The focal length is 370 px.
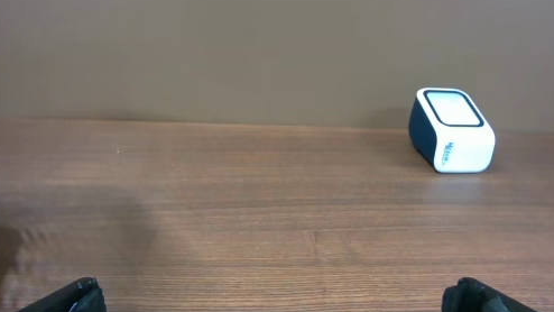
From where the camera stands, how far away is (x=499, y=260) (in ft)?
1.19

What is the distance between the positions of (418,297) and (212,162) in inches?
12.39

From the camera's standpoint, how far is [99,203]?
0.42m

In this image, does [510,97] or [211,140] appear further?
[510,97]

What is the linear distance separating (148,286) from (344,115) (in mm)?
440

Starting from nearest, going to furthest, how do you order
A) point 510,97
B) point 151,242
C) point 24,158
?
point 151,242
point 24,158
point 510,97

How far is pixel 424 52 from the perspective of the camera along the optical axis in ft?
1.95

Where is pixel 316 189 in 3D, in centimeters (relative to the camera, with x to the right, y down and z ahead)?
(5.1, 4.3, 46.5)

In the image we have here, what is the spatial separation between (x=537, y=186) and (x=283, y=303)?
0.42 metres

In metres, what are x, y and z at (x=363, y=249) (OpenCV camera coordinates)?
(0.089, 0.096, 0.370)

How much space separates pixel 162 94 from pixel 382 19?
1.217 ft

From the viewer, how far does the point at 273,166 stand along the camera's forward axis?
51.2 cm

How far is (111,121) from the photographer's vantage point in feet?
2.01

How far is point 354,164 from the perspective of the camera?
0.53 m

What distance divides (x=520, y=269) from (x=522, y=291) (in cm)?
3.1

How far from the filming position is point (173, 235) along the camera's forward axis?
0.38 meters

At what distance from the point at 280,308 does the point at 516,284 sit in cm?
22.7

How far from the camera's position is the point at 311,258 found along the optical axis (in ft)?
1.16

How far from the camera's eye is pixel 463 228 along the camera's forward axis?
0.41 m

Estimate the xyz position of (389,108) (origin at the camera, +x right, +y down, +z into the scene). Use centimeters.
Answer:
(19.8, -8.3, 63.9)

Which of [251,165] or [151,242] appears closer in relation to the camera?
[151,242]

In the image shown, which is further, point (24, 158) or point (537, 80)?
point (537, 80)

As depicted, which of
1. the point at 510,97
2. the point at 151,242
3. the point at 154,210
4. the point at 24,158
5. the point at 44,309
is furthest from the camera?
the point at 510,97
